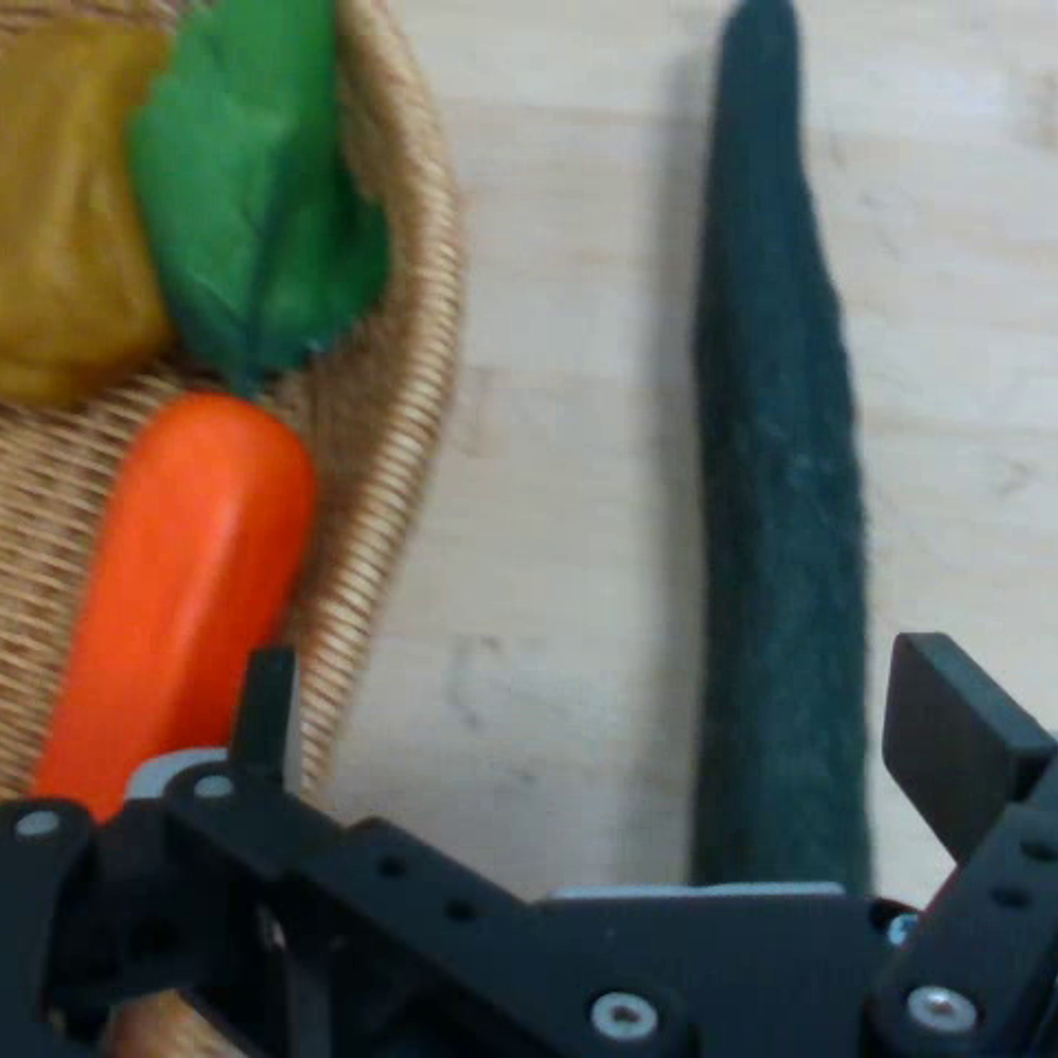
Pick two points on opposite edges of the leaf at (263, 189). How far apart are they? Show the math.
Physical span: about 4.7 cm
Opposite edges: (144, 218), (346, 170)
Span in pixels = sqrt((346 - 144)^2 + (218 - 170)^2) = 208 px
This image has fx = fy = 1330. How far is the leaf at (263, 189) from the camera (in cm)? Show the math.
Depth = focal length * physical span / span in pixels = 1330 * 4.7 / 208 = 30.1 cm
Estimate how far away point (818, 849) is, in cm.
24.2
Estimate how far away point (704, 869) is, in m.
0.26
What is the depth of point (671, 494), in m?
0.32
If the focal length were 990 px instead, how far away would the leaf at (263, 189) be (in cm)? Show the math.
Depth = focal length * physical span / span in pixels = 990 * 4.7 / 208 = 22.4 cm
